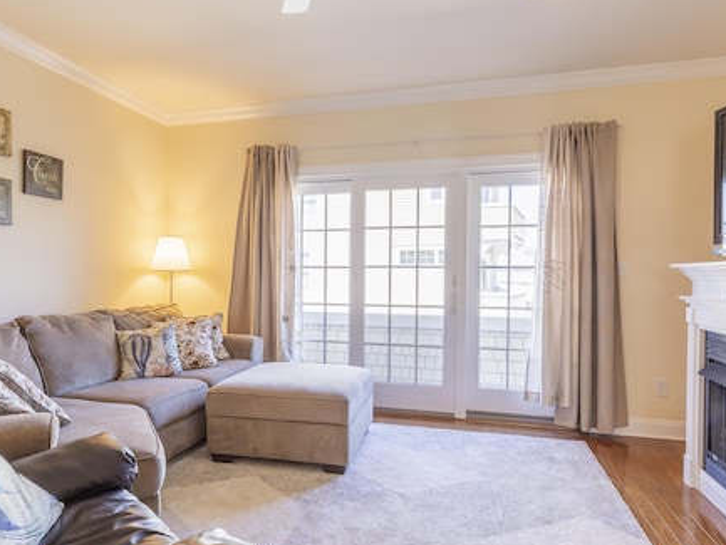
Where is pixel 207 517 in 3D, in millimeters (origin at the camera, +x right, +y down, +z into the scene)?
(-726, 1135, 2135)

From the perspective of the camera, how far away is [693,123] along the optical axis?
3378 millimetres

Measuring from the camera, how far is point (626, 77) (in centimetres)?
345

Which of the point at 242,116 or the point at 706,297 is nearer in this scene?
the point at 706,297

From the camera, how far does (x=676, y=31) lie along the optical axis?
9.62 ft

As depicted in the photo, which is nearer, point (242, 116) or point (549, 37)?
point (549, 37)

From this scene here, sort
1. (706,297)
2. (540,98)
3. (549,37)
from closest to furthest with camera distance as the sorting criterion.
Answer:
(706,297)
(549,37)
(540,98)

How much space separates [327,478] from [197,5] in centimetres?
268

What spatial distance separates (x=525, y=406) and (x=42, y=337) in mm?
3346

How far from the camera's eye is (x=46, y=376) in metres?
2.58

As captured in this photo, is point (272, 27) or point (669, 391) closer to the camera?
point (272, 27)

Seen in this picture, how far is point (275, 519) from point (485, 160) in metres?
2.86

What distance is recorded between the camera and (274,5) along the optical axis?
8.48 feet

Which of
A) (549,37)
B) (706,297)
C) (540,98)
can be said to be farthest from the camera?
(540,98)

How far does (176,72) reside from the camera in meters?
3.42

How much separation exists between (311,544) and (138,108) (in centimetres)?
362

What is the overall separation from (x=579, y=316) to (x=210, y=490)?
2660mm

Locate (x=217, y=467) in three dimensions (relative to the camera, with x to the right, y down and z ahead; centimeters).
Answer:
(-85, 114, 270)

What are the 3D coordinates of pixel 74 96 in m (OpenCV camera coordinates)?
(-2.07, -1.26, 3.34)

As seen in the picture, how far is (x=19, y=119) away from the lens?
9.60ft

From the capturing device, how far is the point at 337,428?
265 cm

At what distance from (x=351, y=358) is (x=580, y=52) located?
2769 millimetres

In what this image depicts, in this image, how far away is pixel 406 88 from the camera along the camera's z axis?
3769mm
